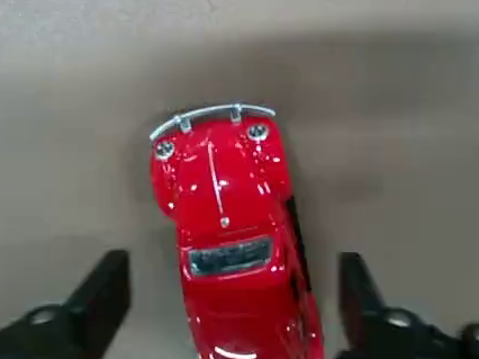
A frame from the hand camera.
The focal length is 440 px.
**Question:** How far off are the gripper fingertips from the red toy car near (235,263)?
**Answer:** I'd put it at 27 mm.

